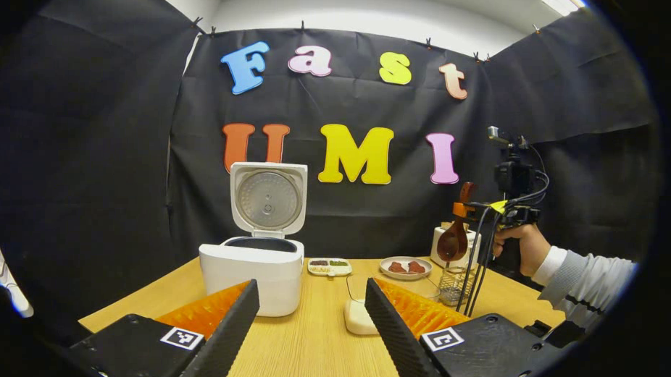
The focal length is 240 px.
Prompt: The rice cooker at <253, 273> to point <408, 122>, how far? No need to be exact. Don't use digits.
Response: ninety-three centimetres

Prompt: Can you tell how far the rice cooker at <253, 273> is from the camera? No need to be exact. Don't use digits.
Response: thirty-seven centimetres

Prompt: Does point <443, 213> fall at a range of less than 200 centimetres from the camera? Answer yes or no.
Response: yes

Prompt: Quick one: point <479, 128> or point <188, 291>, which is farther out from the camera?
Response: point <479, 128>

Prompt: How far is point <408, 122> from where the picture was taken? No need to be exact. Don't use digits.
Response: ninety-nine centimetres

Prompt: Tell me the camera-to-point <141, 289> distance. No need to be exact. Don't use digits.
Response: thirty-seven centimetres

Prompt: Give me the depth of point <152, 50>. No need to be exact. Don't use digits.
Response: fifty-seven centimetres

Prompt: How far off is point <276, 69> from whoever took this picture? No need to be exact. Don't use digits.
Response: ninety-three centimetres

